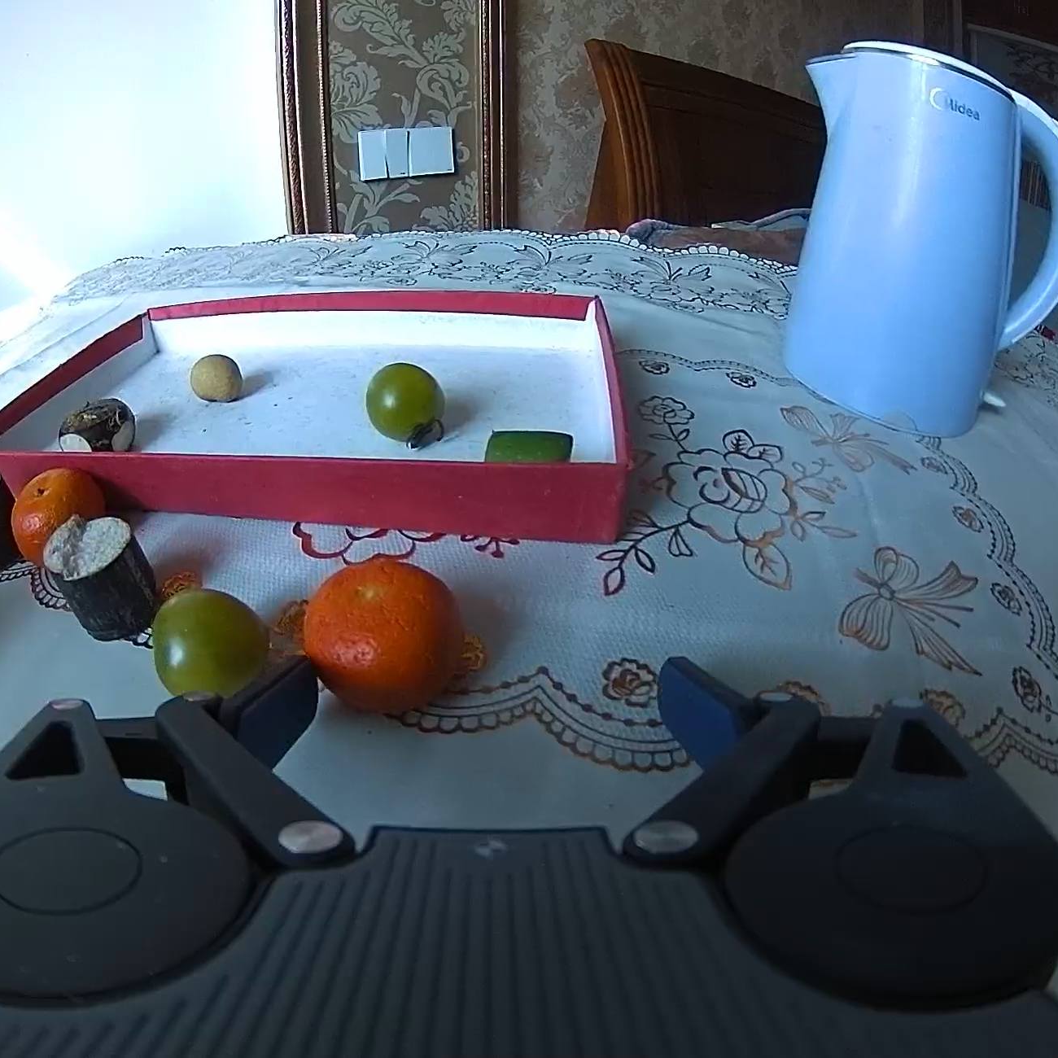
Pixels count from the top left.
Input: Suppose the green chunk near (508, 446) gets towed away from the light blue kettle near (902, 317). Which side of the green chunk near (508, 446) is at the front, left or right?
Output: left
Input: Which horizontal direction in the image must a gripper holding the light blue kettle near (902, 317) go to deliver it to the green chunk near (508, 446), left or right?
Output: left
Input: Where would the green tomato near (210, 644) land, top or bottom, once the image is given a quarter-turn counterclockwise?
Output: bottom
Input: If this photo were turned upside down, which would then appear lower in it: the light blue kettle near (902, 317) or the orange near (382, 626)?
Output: the light blue kettle
